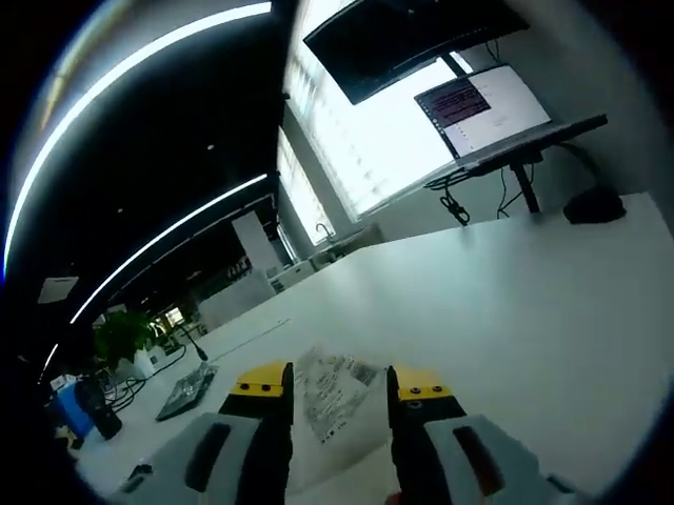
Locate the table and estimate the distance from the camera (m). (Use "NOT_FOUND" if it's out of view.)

507,304, 0.15 m

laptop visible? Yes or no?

yes

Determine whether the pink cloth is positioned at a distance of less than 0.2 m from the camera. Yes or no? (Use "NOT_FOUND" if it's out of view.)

NOT_FOUND

